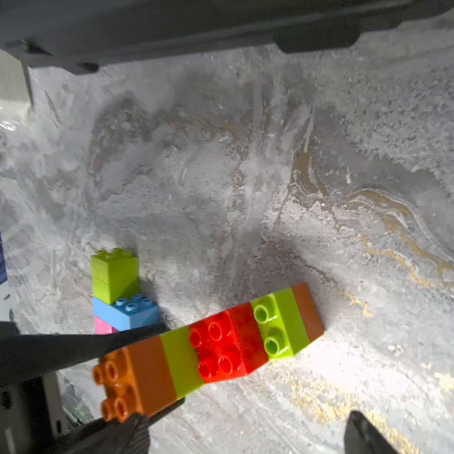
- If a hook dragged the orange brick near (132, 372) horizontally until it reached the nearer side edge of the picture, would it move right or left?
- left
- To get the lime green brick near (276, 315) sliding away from the orange brick near (132, 372), which side of it do I hit, left or right, camera view?
- left
